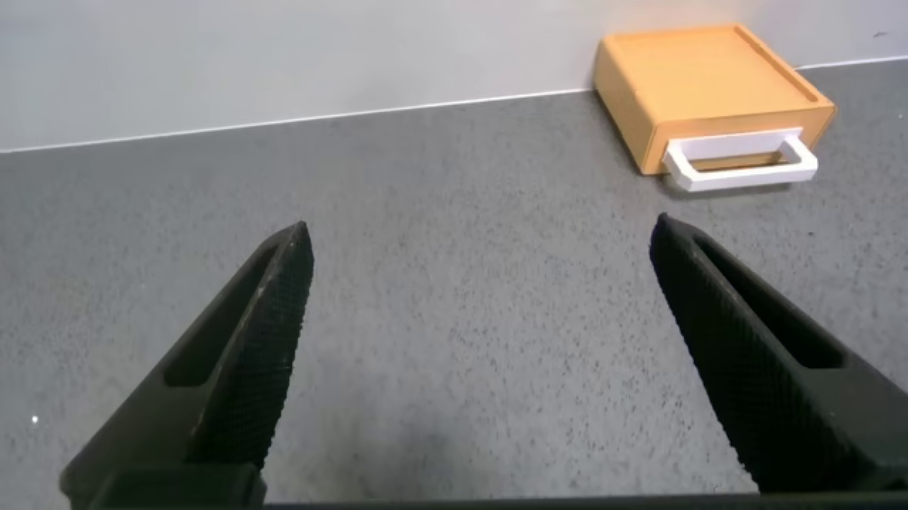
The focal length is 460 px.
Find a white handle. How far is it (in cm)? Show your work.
Position in the image: (758, 142)
Opposite edges: (668, 166), (812, 153)
Size in the image = sqrt((812 - 668)^2 + (166 - 153)^2) = 145 px
Physical size: about 15.4 cm
Distance = focal length * physical size / size in the image = 460 * 15.4 / 145 = 48.9 cm
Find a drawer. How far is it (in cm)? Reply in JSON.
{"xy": [720, 115], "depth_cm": 48.7}
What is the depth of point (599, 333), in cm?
41.7
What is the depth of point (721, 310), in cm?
8.8
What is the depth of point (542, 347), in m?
0.413
